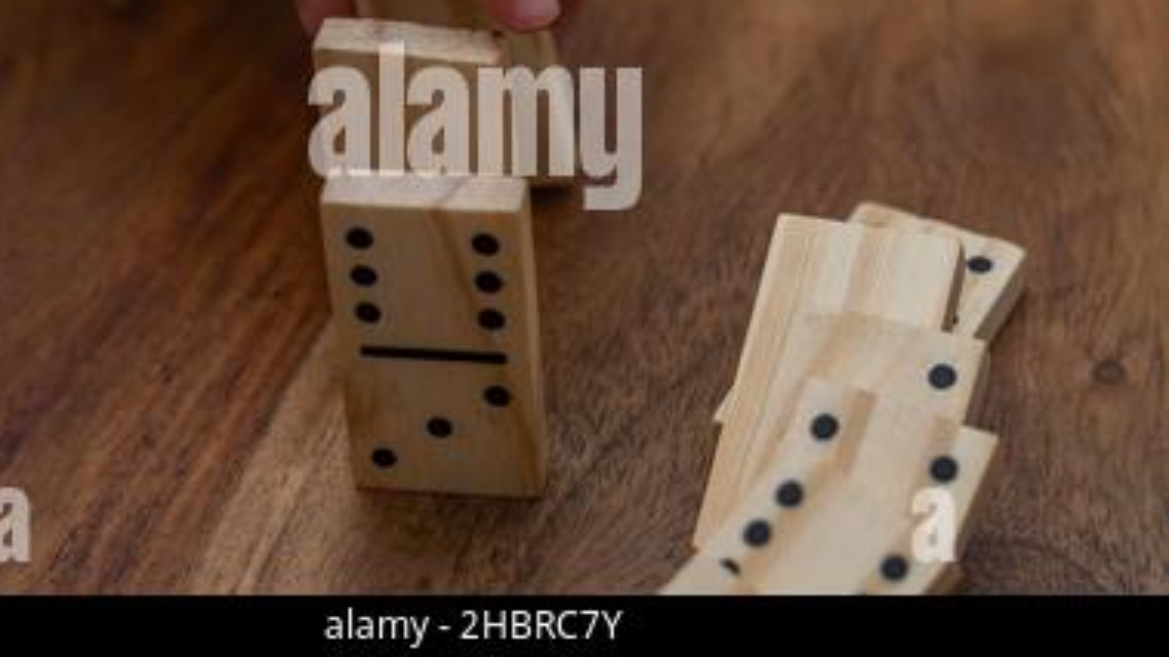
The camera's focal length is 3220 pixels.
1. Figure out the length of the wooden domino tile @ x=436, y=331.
approx. 5.3 cm
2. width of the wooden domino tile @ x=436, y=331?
approx. 3.2 cm
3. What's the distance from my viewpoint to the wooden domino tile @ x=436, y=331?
approx. 52.2 cm
